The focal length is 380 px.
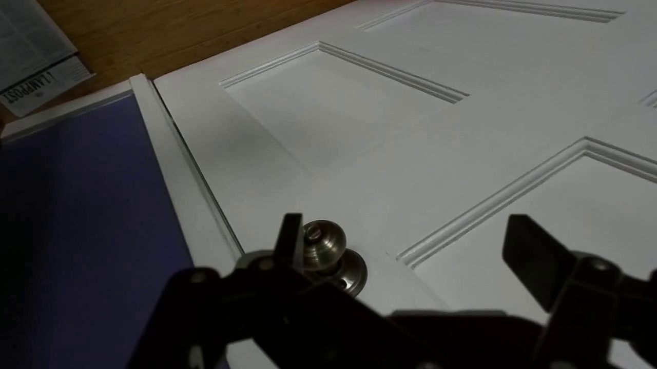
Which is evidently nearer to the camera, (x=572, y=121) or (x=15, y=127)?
(x=572, y=121)

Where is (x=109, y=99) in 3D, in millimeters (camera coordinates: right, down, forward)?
(-542, -212, 922)

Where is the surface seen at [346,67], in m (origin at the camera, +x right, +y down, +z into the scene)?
(0.034, -0.256, 0.815)

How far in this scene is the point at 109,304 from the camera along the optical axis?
0.42 meters

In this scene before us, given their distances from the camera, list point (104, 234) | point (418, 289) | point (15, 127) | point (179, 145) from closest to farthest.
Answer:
point (418, 289) → point (104, 234) → point (179, 145) → point (15, 127)

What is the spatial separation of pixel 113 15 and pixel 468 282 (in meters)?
0.99

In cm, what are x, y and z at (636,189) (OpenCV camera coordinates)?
(31.7, 0.4, 39.1)

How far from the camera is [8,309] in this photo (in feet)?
1.47

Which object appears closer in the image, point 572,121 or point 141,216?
point 572,121

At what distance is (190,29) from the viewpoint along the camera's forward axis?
100.2 centimetres

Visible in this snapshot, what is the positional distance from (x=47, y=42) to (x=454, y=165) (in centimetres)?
95.2

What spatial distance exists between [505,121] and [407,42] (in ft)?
1.35

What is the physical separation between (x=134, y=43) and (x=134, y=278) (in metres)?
0.75

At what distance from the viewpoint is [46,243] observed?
53.6cm

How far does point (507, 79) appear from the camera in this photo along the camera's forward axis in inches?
23.57

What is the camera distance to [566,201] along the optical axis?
403 millimetres

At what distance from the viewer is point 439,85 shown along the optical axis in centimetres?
63.4

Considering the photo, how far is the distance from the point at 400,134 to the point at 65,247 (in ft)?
1.61

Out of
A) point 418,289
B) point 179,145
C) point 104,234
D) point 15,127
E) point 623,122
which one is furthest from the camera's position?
point 15,127

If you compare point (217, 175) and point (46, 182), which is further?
point (46, 182)

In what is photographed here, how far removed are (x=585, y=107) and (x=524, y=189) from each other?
0.17m

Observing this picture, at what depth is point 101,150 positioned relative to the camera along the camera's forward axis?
2.387ft

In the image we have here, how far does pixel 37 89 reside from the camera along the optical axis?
2.962ft
